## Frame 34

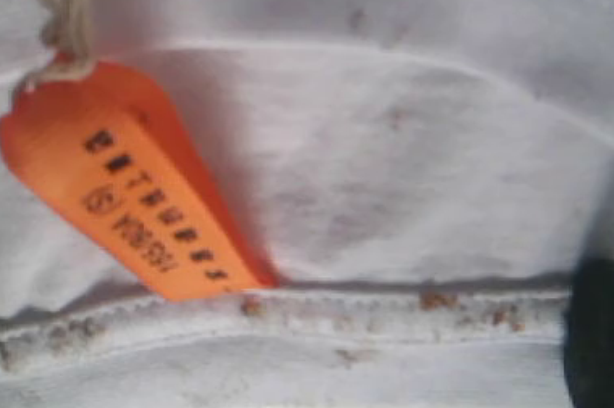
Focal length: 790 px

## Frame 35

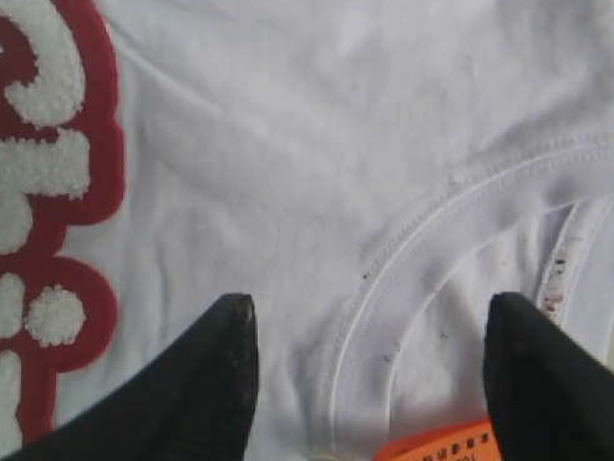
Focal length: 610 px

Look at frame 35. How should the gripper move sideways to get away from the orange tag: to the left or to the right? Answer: Left.
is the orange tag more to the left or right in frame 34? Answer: Left.
